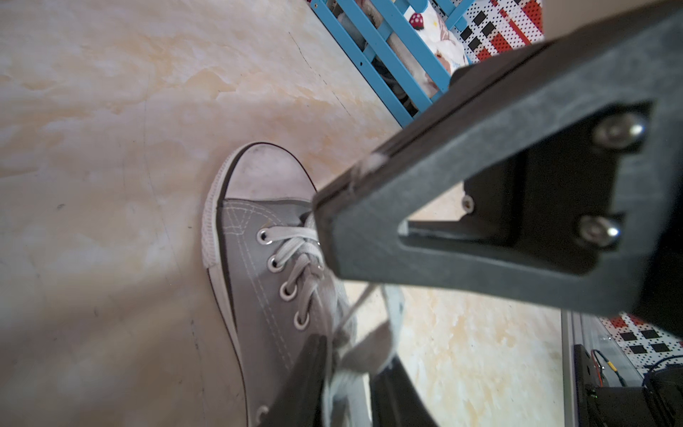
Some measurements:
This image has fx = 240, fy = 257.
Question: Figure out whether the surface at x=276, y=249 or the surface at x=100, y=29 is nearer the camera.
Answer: the surface at x=276, y=249

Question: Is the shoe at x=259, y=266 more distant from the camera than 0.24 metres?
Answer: no

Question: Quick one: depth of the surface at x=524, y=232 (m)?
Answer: around 0.074 metres

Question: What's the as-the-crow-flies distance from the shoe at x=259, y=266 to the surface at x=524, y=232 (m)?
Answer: around 0.117 metres

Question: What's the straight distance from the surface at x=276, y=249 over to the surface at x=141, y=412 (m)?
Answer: around 0.089 metres

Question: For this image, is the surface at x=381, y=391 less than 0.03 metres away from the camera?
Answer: no

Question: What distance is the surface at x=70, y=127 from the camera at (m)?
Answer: around 0.142 metres

